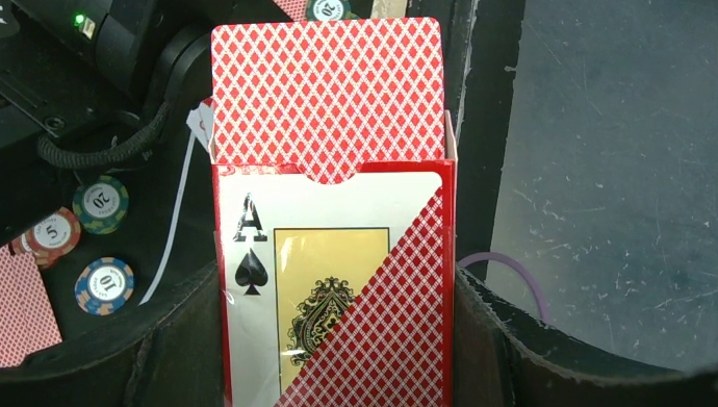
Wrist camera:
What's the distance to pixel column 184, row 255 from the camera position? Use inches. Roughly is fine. About 15 in
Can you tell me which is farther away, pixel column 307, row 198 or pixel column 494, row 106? Pixel column 494, row 106
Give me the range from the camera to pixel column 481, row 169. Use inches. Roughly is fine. About 16 in
